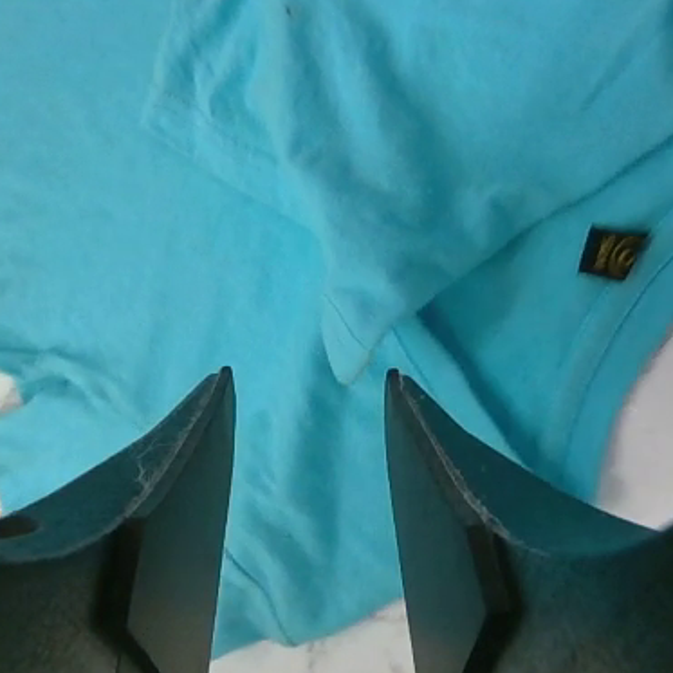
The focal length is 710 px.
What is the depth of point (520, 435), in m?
0.243
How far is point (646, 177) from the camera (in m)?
0.215
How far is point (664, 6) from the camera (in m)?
0.201
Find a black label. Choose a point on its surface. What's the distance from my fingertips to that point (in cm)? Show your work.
Where the fingertips would meet: at (307, 394), depth ≈ 14.9 cm
Black label: at (614, 251), depth ≈ 21.8 cm
Ahead = object depth − fingertip depth = 21.8 − 14.9 = 6.9 cm
Right of the fingertips ≈ 9.5 cm
Down from the fingertips ≈ -3.4 cm
Total distance = √(ahead² + right² + down²) = √(6.9² + 9.5² + (-3.4)²) = 12.2 cm
